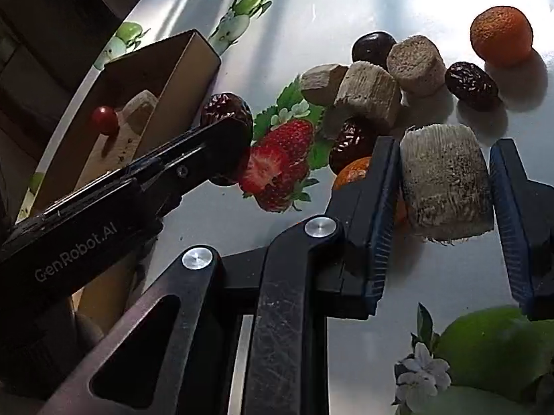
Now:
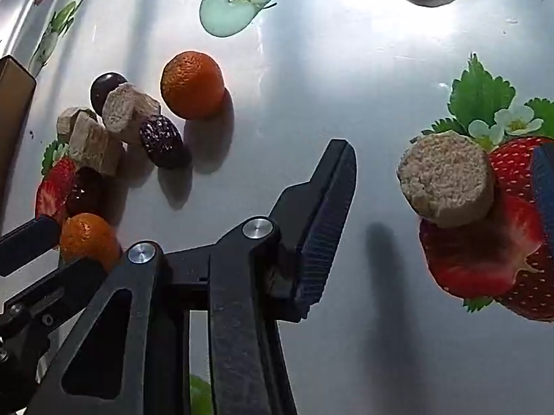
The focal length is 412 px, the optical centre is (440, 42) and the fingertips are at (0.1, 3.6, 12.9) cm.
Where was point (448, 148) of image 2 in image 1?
out of view
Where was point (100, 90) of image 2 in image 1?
[370, 46]
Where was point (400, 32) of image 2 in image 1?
out of view
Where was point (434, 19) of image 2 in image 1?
out of view
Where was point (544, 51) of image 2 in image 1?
out of view
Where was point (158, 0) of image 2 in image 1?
out of view
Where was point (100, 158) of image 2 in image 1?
[387, 104]
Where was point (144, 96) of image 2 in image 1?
[437, 48]
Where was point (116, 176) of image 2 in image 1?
[394, 126]
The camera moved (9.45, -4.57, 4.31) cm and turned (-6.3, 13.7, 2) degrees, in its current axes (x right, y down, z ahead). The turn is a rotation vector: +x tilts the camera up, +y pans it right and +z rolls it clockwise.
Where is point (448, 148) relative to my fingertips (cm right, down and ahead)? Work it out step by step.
Same point in image 1: out of view, so can't triangulate
Depth by eye ≈ 12.0 cm
Right of the camera = (x - centre x) × depth / focal length = (448 - 440) × 12.0 / 412 = 0.2 cm
Down from the camera = (y - centre y) × depth / focal length = (148 - 42) × 12.0 / 412 = 3.1 cm
From the fingertips = (right, down, depth) - fingertips = (0.2, 3.1, 12.0) - (0.1, 3.6, 12.9) = (0.1, -0.5, -0.9) cm
Between the fingers? yes
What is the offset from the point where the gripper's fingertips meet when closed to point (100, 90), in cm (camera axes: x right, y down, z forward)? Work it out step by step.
Same point in image 1: (370, 46)
Lens distortion: too large to triangulate
Depth by eye ≈ 16.7 cm
Right of the camera ≈ -18.6 cm
Down from the camera ≈ 2.6 cm
From the fingertips = (right, down, depth) - fingertips = (-18.6, 2.6, 16.7) - (0.1, 3.6, 12.9) = (-18.7, -1.0, 3.8) cm
Between the fingers? no
